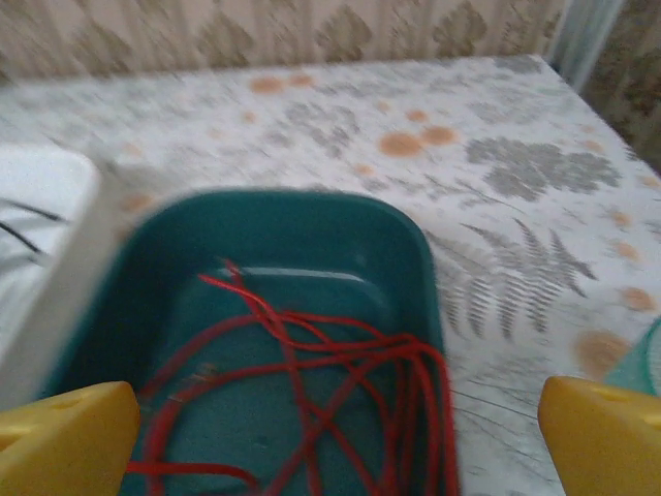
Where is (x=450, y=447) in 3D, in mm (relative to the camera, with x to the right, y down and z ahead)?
(43, 73, 145)

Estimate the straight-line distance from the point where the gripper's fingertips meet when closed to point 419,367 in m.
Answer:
0.086

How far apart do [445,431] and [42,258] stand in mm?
290

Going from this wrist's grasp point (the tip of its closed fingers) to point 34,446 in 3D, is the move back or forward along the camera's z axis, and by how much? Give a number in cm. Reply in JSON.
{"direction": "back", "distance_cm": 2.8}

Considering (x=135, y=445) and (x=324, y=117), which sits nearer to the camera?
(x=135, y=445)

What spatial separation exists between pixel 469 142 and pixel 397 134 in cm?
6.8

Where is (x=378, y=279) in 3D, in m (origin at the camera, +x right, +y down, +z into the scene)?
(0.028, 0.020, 0.255)

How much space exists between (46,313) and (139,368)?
5.4 cm

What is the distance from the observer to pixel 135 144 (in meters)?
0.380

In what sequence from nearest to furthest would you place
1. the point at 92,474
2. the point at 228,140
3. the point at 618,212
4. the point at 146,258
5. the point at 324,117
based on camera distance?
the point at 92,474
the point at 146,258
the point at 618,212
the point at 228,140
the point at 324,117

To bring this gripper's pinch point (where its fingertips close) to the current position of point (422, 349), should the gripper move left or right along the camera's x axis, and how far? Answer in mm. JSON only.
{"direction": "right", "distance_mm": 38}

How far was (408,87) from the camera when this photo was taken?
44.6cm

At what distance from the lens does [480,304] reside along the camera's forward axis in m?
0.261

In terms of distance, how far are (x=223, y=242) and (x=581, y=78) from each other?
0.501 metres

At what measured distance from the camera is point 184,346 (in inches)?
9.36

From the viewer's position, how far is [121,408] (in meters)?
0.088

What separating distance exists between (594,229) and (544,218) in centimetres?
3.6

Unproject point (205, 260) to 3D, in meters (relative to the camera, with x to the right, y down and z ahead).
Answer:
(-0.083, 0.008, 0.259)

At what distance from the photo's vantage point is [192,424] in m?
0.209

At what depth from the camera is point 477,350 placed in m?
0.240

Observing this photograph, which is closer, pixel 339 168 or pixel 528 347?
pixel 528 347

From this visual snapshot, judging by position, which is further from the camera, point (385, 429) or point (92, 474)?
point (385, 429)

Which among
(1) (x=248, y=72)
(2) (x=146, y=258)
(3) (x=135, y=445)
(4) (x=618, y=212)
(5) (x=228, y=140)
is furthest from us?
(1) (x=248, y=72)

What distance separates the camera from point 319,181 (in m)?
0.342

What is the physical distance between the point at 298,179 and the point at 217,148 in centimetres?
9.1

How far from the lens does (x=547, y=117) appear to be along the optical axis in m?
0.406

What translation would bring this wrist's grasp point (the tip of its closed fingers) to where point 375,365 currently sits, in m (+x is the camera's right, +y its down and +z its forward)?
(0.022, 0.030, 0.132)
